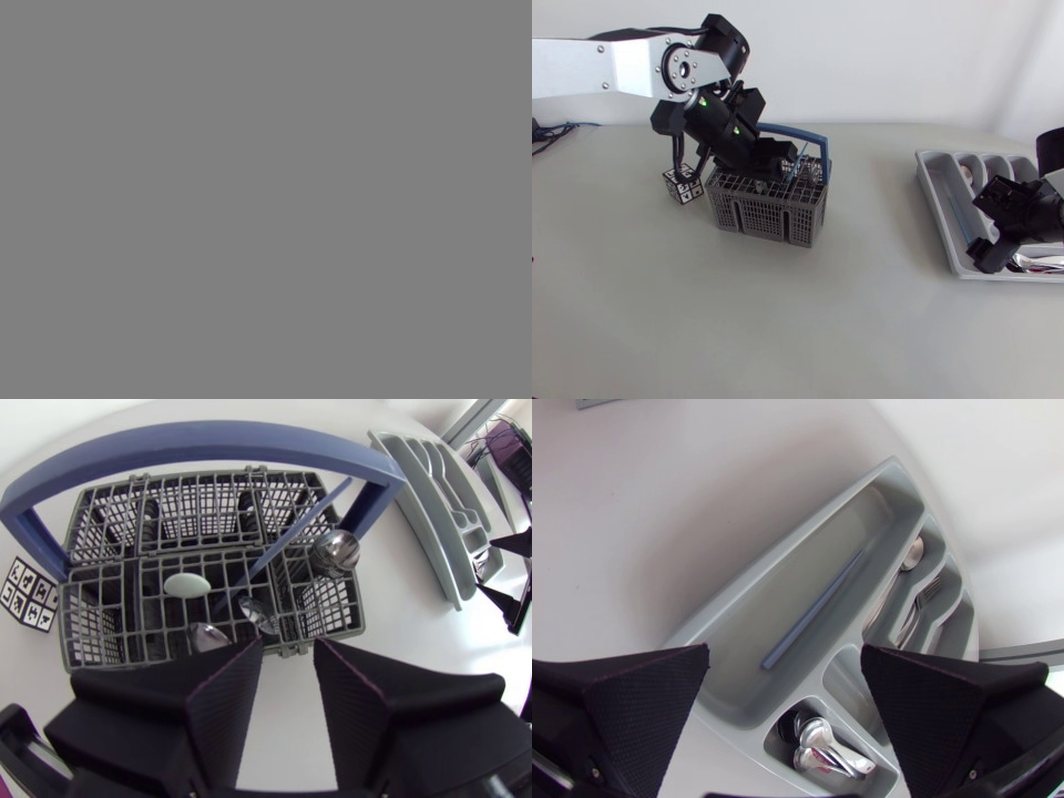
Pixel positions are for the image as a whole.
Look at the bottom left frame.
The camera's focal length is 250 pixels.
Say the depth of the blue-handled utensil at pixel [306, 520]. In inches, please. -> 5.1
Compute the depth of the point at [152, 490] in camera coordinates. In inches, please. -> 7.1
What's the depth of the point at [282, 640] in this frame? In inches, please. -> 6.3
